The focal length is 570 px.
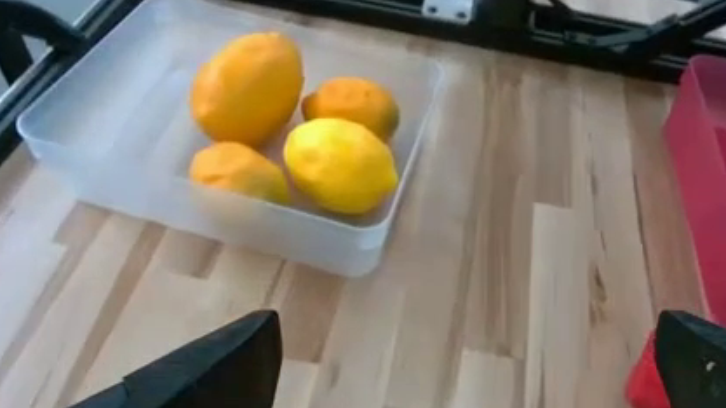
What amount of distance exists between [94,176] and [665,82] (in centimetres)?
53.8

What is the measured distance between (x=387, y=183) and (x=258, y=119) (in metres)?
0.115

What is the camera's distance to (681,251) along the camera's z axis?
42.8cm

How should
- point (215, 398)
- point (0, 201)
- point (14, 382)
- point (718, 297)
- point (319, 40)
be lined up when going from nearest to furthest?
point (215, 398) → point (14, 382) → point (718, 297) → point (0, 201) → point (319, 40)

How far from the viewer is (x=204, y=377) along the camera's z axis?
0.078 meters

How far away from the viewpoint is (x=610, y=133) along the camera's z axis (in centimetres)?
51.6

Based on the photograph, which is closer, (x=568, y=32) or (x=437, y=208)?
(x=437, y=208)

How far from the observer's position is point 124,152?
1.548 feet

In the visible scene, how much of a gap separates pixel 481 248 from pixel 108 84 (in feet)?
1.052

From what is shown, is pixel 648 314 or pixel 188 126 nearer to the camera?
pixel 648 314

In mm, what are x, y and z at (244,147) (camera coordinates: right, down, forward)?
(-82, -39, 410)

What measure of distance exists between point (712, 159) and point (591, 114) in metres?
0.139

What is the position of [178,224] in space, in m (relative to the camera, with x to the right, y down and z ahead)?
(-0.131, 0.015, 0.420)

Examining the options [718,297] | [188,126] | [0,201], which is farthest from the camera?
[188,126]

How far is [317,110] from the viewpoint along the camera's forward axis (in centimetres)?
45.7

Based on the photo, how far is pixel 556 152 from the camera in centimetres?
49.7

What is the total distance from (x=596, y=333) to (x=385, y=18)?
0.382 meters

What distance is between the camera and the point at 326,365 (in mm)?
360

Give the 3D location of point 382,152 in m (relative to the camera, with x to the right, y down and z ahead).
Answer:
(0.015, -0.037, 0.414)

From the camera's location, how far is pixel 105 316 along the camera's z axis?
37.8 centimetres

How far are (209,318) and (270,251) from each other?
0.061 m

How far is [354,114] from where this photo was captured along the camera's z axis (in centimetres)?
44.5

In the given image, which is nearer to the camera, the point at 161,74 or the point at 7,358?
the point at 7,358
